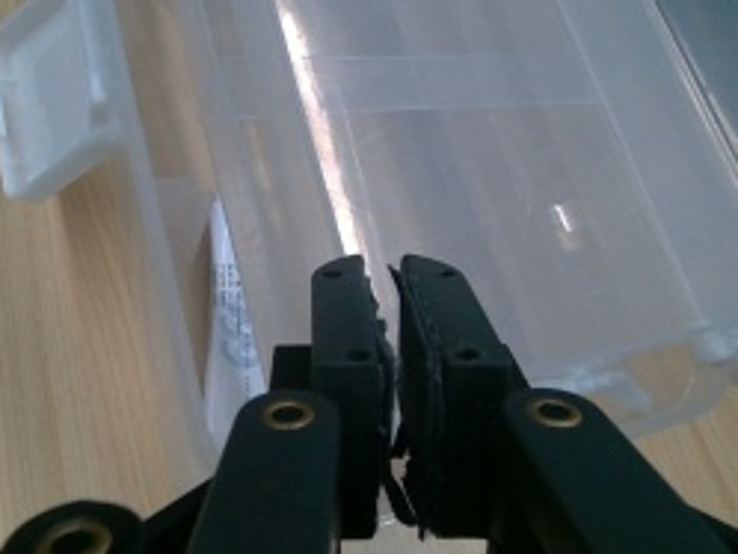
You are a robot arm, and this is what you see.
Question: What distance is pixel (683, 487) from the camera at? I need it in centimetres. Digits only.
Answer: 32.6

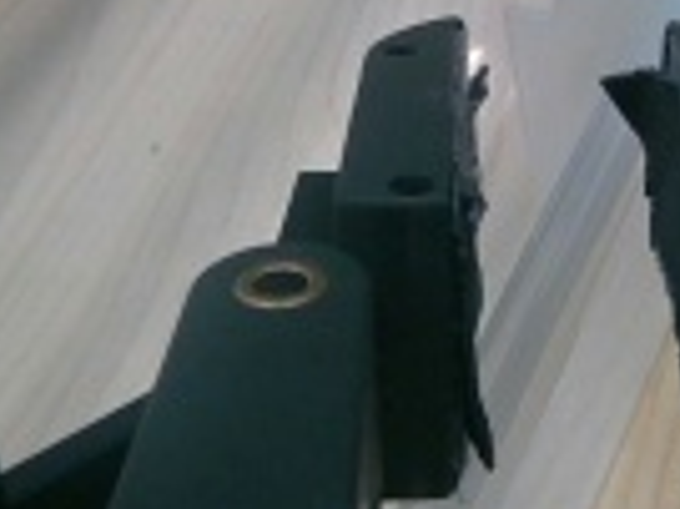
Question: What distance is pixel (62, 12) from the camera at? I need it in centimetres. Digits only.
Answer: 26.9

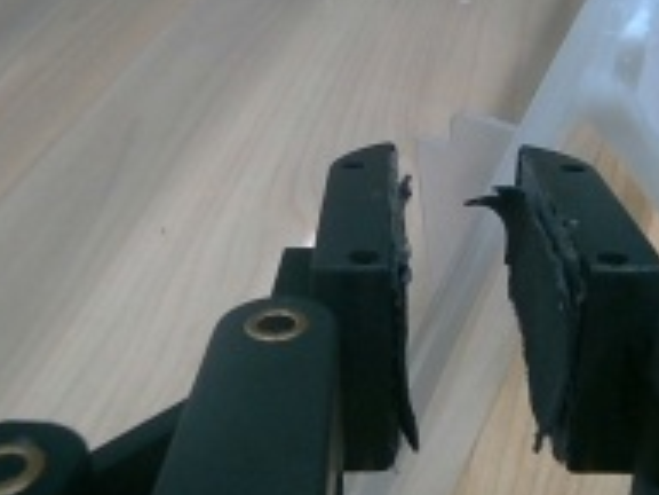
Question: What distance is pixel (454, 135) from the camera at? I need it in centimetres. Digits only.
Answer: 24.0

